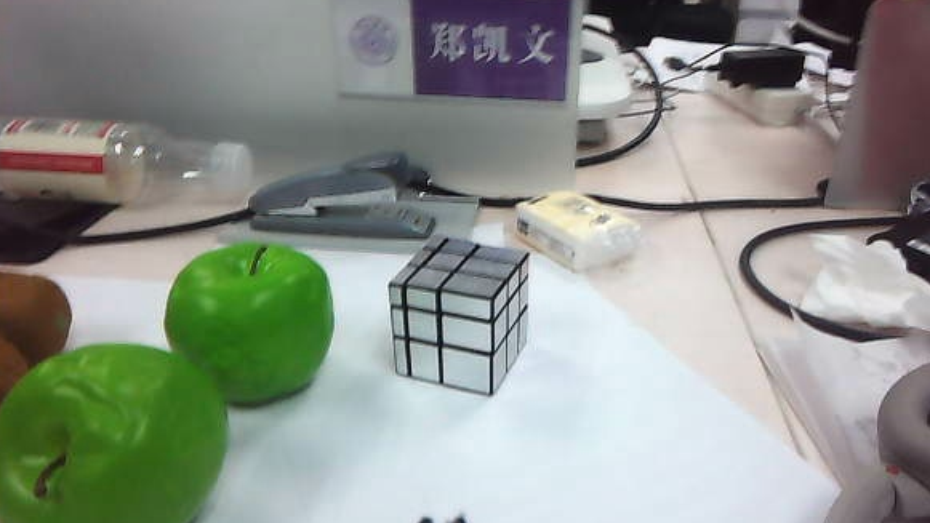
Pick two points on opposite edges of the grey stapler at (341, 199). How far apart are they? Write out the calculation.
Physical size ≈ 4.9 cm
Edge pixels: (341, 167), (341, 234)
Size in the image = 234 - 167 = 67 px
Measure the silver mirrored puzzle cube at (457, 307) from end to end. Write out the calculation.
Physical size ≈ 7.8 cm
Edge pixels: (444, 384), (470, 241)
Size in the image = √((470 - 444)² + (384 - 241)²) = 145 px
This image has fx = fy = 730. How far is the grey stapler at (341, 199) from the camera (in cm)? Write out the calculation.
Distance from the camera = focal length × physical size / size in the image = 730 × 4.9 / 67 = 53.4 cm
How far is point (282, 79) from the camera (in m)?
0.577
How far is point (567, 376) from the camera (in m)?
0.389
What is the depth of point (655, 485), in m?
0.319
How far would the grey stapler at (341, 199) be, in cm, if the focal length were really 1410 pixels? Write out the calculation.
Distance from the camera = focal length × physical size / size in the image = 1410 × 4.9 / 67 = 103.1 cm
